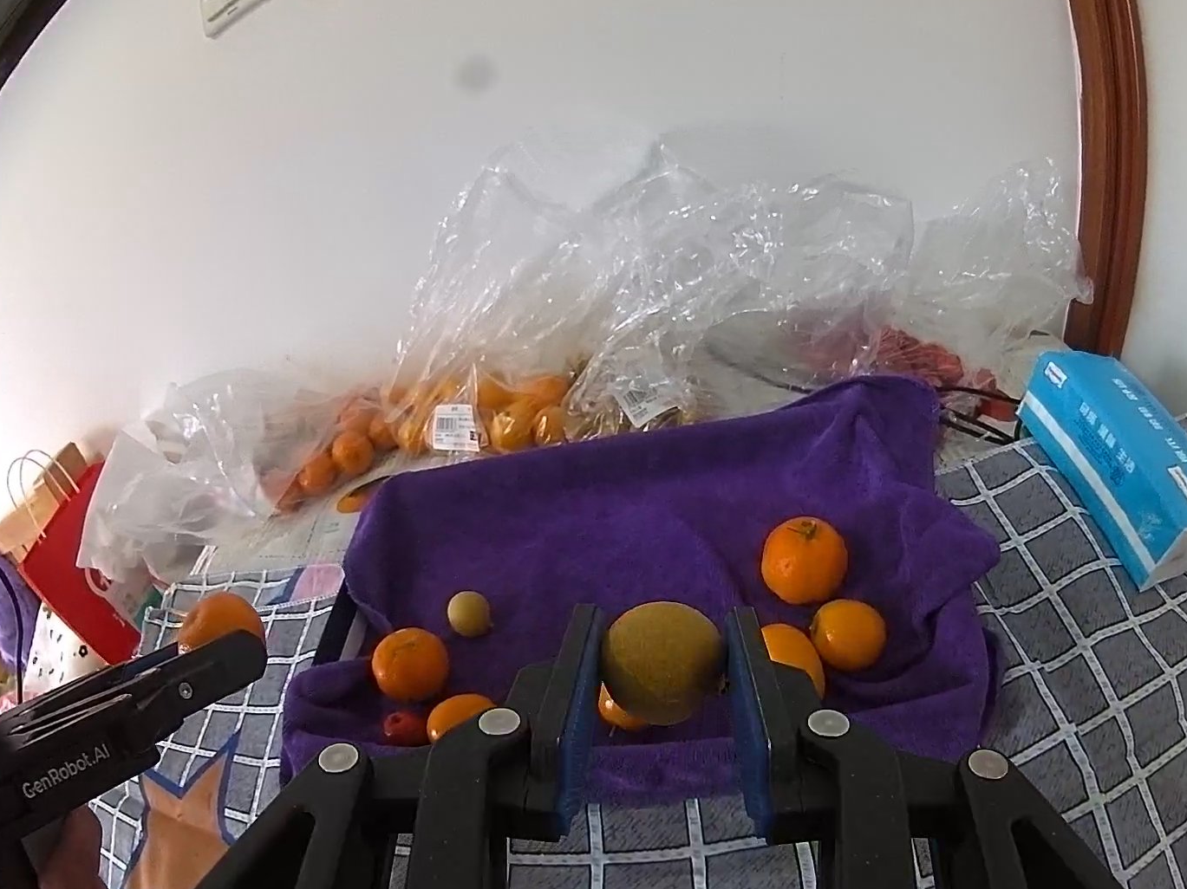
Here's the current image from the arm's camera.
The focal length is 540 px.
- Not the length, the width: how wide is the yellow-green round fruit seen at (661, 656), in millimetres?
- 25 millimetres
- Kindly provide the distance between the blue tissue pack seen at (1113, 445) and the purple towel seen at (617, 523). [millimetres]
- 300 millimetres
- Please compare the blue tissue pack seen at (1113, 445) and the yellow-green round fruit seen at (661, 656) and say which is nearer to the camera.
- the yellow-green round fruit
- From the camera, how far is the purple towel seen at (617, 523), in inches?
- 13 inches
